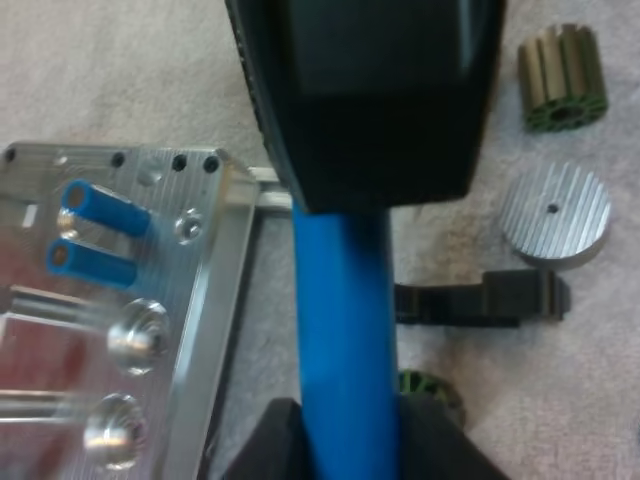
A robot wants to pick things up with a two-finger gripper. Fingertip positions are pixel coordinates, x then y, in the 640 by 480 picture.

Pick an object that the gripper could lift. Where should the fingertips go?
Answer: [[501, 99], [623, 74]]

